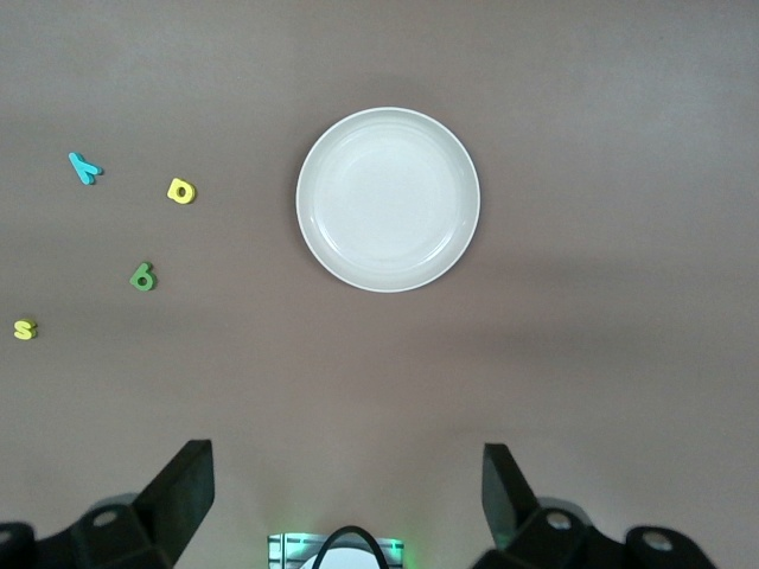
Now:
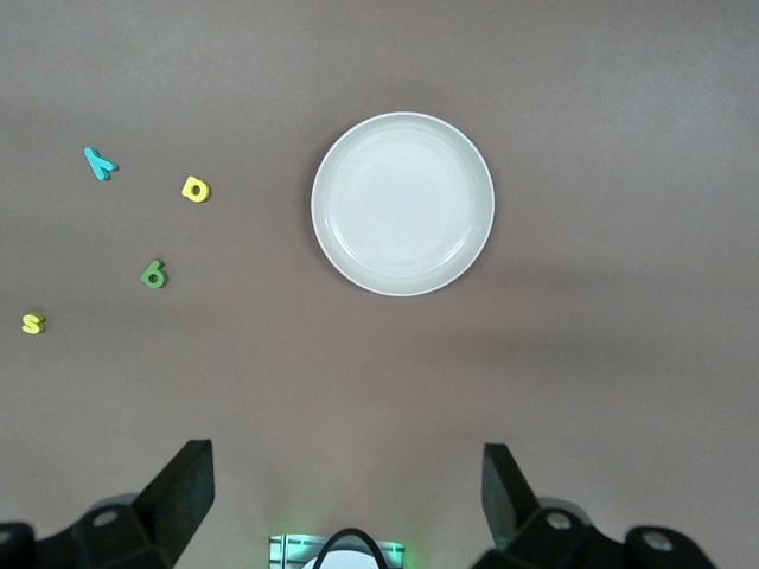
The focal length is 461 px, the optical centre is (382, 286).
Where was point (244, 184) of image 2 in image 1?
[230, 184]
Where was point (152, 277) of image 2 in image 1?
[141, 280]
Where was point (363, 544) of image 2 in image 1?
[363, 542]
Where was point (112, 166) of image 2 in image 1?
[97, 170]
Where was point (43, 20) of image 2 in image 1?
[22, 26]
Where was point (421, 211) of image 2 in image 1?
[407, 206]
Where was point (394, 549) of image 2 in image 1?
[393, 545]
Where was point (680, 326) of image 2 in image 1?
[672, 315]
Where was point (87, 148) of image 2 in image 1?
[71, 153]
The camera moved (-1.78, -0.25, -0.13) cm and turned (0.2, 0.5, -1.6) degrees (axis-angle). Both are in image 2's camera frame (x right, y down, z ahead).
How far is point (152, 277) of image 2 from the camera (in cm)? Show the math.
In image 1: (141, 280)
Lens distortion: small
With the camera's turn undone = (141, 280) rotated by (-0.2, -0.5, 1.6) degrees = (136, 275)
Shift in x = 136 - 152 = -16 px
Pixels from centre = 136 - 382 = -246 px
Depth = (focal length × move right - pixels from centre × move ahead) / shift = (461 × (-1.78) - (-246) × (-0.13)) / (-16) = (-820.58 - 31.98) / (-16) = -852.56 / (-16) = 53.3 cm
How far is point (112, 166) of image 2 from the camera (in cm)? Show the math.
In image 1: (97, 170)
Lens distortion: small
With the camera's turn undone = (97, 170) rotated by (-0.2, -0.5, 1.6) degrees = (95, 163)
Shift in x = 95 - 112 = -17 px
Pixels from centre = 95 - 382 = -287 px
Depth = (focal length × move right - pixels from centre × move ahead) / shift = (461 × (-1.78) - (-287) × (-0.13)) / (-17) = (-820.58 - 37.31) / (-17) = -857.89 / (-17) = 50.5 cm
